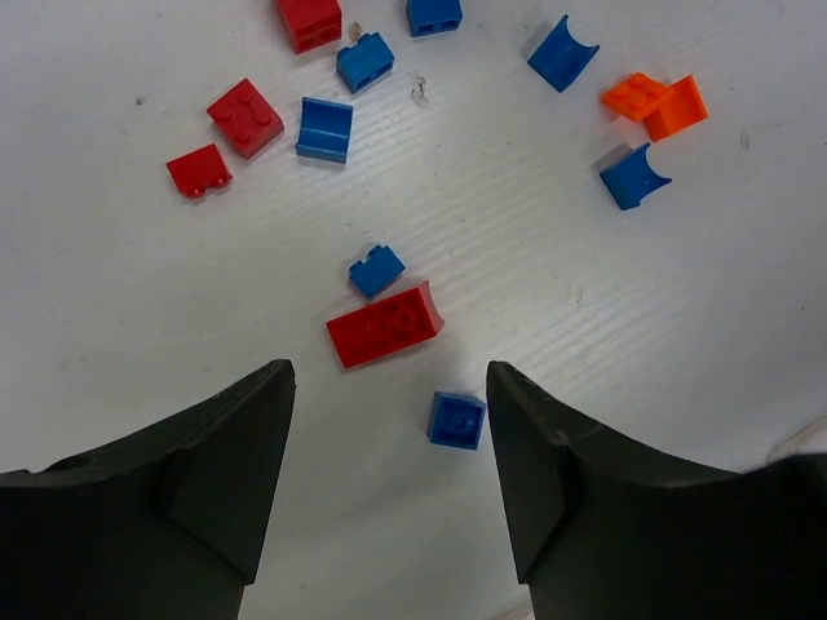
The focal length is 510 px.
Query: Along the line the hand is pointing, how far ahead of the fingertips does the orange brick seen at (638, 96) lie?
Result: 7.9 cm.
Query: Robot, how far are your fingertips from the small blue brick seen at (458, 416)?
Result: 3.0 cm.
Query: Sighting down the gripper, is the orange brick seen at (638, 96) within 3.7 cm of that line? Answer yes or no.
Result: No.
